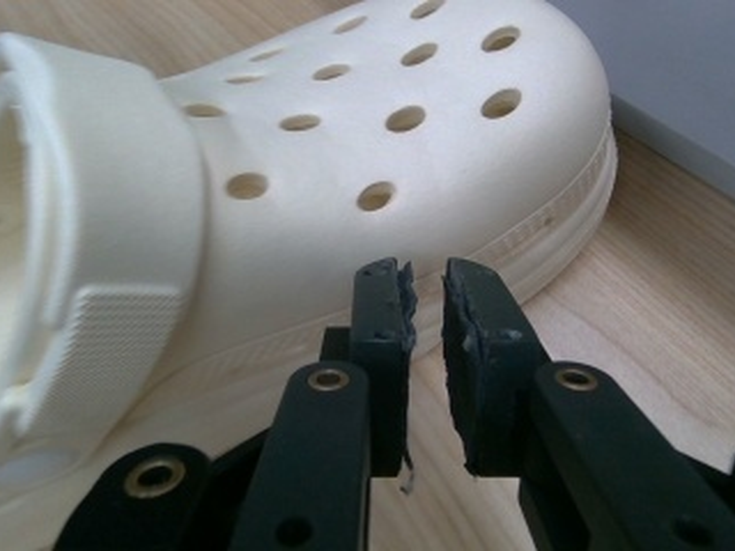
Query: How much farther into the scene does the spot at pixel [292, 180] lie than the spot at pixel [42, 304], in metres? No need to be exact. Number only.
Result: 0.02
Query: How much farther into the scene does the spot at pixel [621, 239] lie than the spot at pixel [233, 214], in metres? No need to be exact. Number only.
Result: 0.08
Query: How much farther into the scene does the spot at pixel [635, 221] lie than the spot at pixel [306, 233], in metres? No need to be exact. Number only.
Result: 0.07
Query: Say how far the spot at pixel [635, 221] is from the spot at pixel [180, 33]. Answer in metres. No need to be exact. Number only.
Result: 0.23
